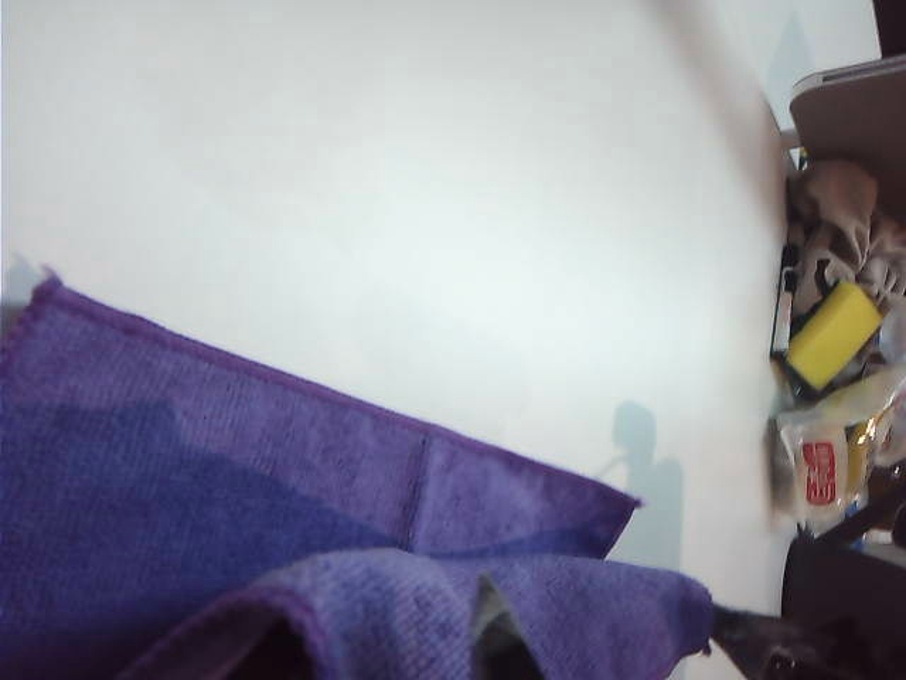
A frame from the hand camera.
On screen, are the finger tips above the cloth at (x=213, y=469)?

No.

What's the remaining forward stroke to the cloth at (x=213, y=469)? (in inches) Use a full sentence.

Moving straight along its axis, the tool tip reaches the level of the cloth at (x=213, y=469) after 2.7 in.

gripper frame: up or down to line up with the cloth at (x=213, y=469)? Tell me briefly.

You'd move down.

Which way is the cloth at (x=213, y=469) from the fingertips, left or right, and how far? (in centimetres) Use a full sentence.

The side offset from the fingertips to the cloth at (x=213, y=469) works out to 5.9 cm left.

